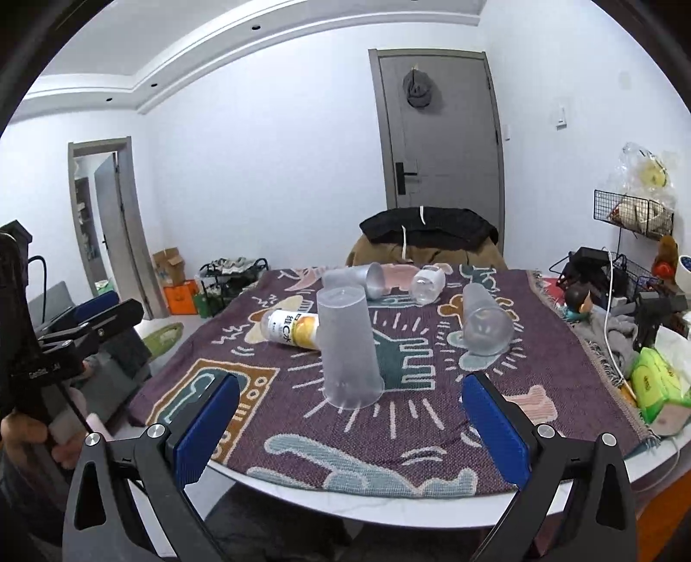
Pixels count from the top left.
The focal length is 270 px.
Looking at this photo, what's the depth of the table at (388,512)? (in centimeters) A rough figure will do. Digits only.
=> 20
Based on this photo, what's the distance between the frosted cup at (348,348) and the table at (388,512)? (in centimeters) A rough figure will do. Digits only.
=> 19
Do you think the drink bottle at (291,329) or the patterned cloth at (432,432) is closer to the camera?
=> patterned cloth
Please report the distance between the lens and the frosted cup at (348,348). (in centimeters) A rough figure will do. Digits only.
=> 31
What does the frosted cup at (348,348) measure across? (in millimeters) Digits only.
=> 66
